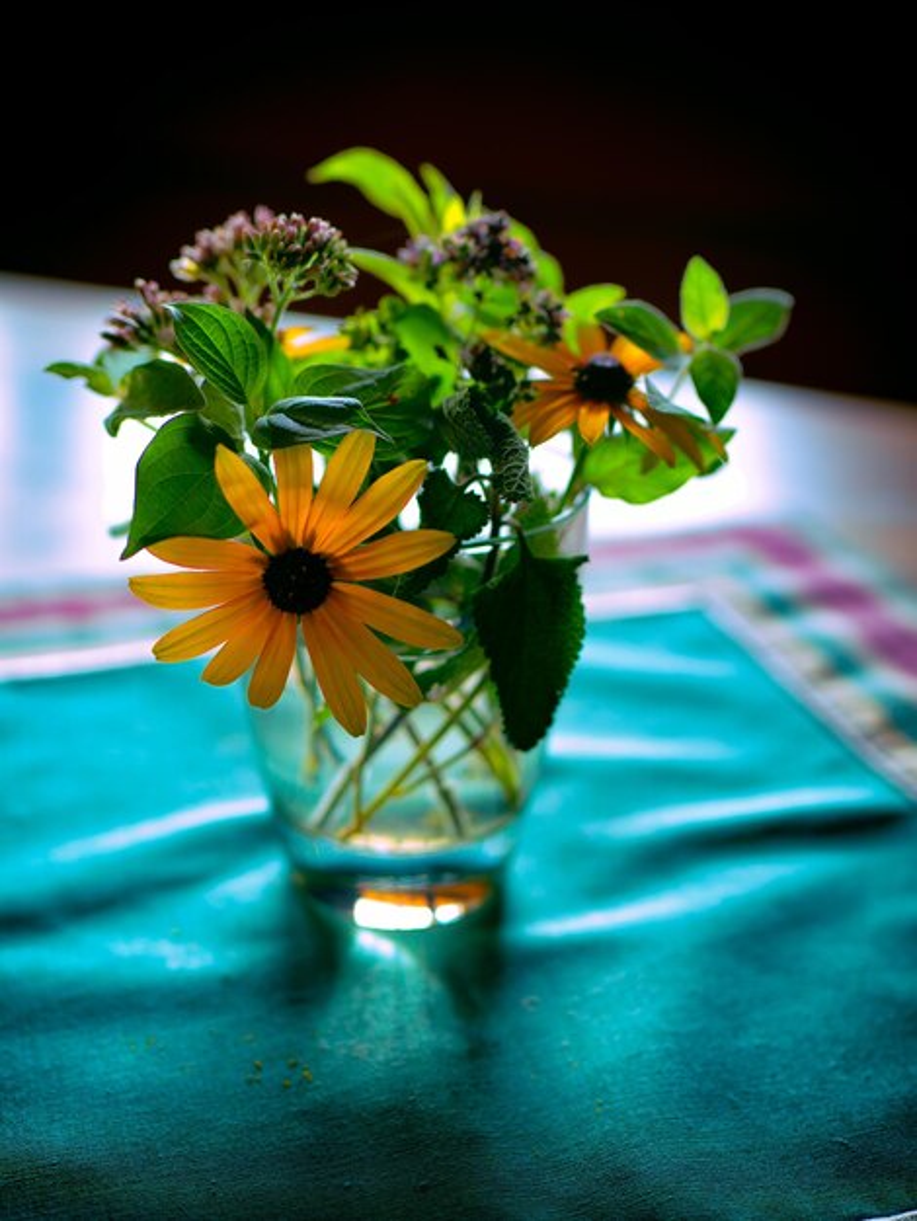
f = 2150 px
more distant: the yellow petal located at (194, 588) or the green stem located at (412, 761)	the green stem
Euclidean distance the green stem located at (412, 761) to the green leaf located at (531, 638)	0.080 m
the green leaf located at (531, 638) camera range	0.496 m
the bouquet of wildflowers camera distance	0.487 m
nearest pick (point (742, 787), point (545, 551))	point (545, 551)
